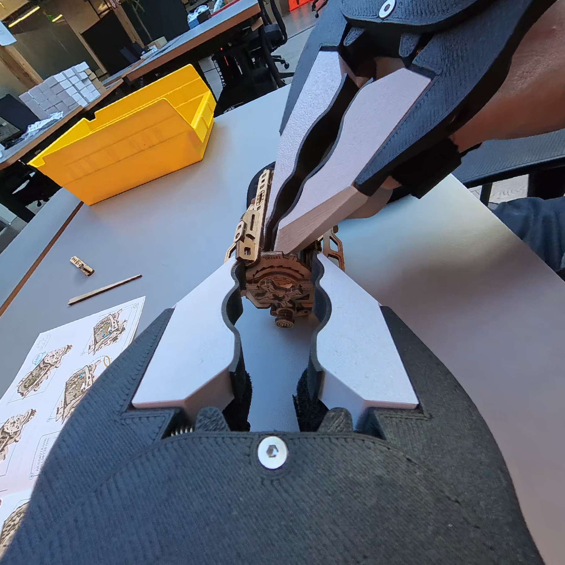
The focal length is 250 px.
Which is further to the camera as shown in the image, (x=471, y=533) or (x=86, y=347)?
(x=86, y=347)

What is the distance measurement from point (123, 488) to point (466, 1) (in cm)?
15.0

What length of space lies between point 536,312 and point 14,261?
28.00 inches

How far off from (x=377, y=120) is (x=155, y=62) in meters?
1.718

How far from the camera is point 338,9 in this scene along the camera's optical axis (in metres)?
0.110

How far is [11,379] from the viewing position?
257 mm

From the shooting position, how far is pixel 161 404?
2.50 inches

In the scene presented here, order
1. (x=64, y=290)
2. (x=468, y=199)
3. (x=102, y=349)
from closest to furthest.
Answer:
(x=468, y=199)
(x=102, y=349)
(x=64, y=290)

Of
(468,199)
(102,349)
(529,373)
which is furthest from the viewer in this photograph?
(102,349)

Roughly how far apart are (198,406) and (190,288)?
19.9cm

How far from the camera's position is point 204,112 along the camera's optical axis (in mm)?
448

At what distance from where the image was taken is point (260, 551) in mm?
40

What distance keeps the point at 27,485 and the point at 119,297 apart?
164 mm

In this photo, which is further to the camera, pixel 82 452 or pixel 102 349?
pixel 102 349

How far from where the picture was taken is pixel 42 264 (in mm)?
403

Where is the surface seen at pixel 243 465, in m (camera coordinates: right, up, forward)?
(-0.008, -0.035, 0.049)

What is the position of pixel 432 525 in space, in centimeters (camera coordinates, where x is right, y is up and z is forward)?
(2.5, -4.0, 4.2)

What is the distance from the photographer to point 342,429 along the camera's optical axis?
0.058 m

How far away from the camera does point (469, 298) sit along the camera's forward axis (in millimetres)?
157

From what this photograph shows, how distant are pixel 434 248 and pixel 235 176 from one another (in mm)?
287

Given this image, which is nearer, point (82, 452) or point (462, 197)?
point (82, 452)

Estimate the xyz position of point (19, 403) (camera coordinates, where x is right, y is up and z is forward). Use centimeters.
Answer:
(-24.1, -11.0, 22.8)

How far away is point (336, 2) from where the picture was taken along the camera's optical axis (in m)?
0.111
